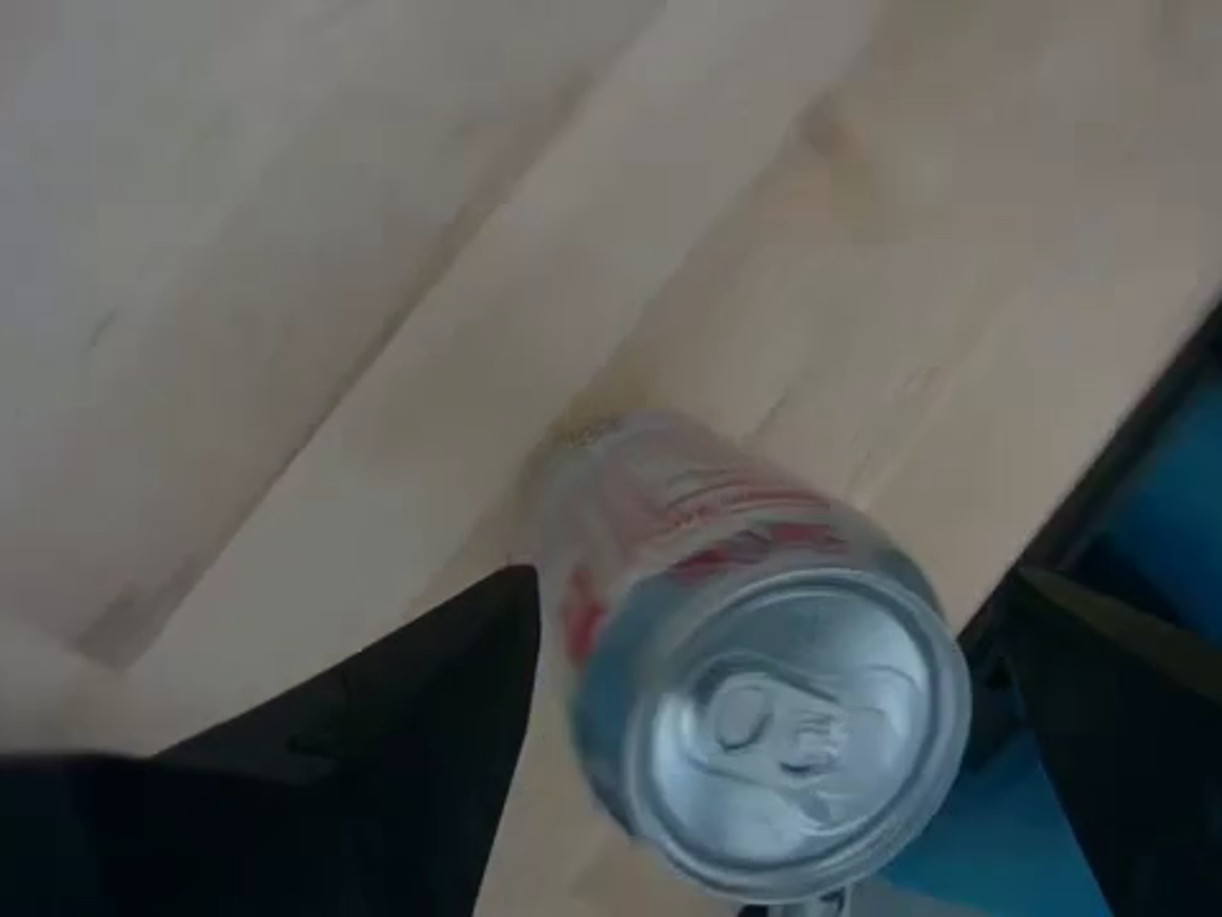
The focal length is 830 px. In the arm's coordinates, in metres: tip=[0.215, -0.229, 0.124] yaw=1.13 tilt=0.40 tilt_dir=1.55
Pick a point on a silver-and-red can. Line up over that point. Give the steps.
Silver-and-red can: pixel (759, 689)
Where the gripper would land: (757, 586)
Offset right in the image ≈ -0.001 m
Offset up in the image ≈ -0.015 m
Image right, in the arm's axes = (cos(yaw), sin(yaw)) = (cos(1.13), sin(1.13)) = (0.427, 0.904)
Image up, in the arm's axes = (-sin(yaw), cos(yaw)) = (-0.904, 0.427)
Move = offset right · image right + offset up · image up = -0.001 · (0.427, 0.904) + (-0.015) · (-0.904, 0.427) = (0.013, -0.007) m
Goal = tip + move = (0.215, -0.229) + (0.013, -0.007) = (0.228, -0.236) m
Distance to move = √(0.013² + (-0.007)²) = 0.015 m
Lined up before moving (within 0.02 m)? 0.015 < 0.02, so yes
